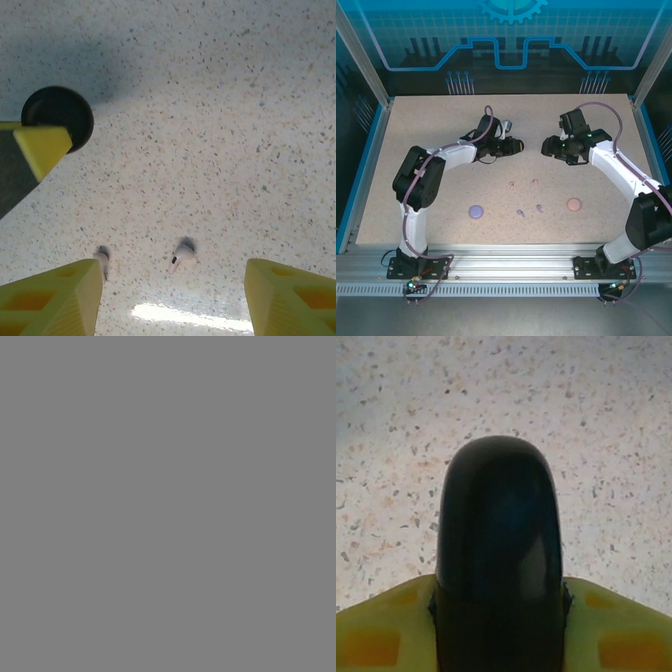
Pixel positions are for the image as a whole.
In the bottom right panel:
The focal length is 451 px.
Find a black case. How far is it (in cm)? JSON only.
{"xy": [497, 542], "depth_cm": 6.8}
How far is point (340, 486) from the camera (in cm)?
14.7
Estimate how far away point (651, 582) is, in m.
0.258
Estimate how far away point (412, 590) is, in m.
0.083
